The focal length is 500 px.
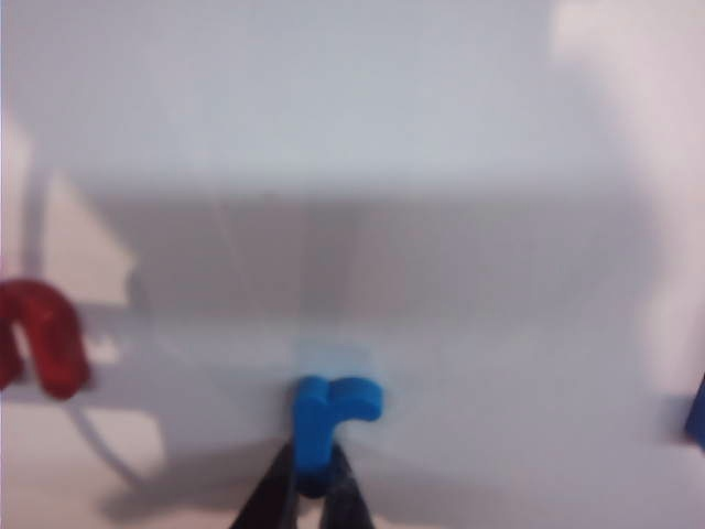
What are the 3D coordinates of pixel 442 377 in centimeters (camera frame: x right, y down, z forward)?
(1.6, 2.2, 9.5)

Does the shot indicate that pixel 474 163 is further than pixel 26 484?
No

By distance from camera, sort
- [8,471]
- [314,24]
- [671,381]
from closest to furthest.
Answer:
[314,24] → [671,381] → [8,471]

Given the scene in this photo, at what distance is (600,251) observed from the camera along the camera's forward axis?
0.272 feet

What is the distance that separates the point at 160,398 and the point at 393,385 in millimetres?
47

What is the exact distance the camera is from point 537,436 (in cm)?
10.0

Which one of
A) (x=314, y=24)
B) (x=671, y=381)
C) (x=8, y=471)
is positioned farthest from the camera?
(x=8, y=471)

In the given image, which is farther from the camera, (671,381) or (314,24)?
(671,381)

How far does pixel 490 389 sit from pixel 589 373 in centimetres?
1.8

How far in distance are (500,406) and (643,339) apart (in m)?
0.028

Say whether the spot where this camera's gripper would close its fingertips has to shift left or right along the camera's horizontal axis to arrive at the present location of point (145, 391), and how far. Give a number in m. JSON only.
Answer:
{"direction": "left", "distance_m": 0.034}

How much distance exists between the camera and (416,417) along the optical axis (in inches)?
3.93

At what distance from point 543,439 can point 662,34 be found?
7.4cm

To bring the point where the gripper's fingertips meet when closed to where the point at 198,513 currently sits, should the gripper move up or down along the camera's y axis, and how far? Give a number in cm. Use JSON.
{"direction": "down", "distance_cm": 2.0}

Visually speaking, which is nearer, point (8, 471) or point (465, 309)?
point (465, 309)

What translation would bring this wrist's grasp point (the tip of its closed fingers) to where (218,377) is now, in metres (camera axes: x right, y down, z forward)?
(-0.018, -0.015, 0.002)

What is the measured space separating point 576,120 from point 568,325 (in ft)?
0.117

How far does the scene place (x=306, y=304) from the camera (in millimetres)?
90

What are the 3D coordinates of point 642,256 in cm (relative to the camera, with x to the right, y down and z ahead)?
(4.7, -0.1, 8.3)

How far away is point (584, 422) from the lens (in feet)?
0.322

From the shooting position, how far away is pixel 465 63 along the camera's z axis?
71 mm

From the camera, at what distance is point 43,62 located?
0.243ft

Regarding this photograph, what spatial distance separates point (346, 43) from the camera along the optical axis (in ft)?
0.233

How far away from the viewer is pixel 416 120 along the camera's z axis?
75 millimetres

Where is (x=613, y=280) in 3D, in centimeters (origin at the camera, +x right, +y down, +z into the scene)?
(4.3, 0.3, 8.5)

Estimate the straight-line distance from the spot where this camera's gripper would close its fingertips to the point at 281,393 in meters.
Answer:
0.013

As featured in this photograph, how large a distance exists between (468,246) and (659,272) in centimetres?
3.2
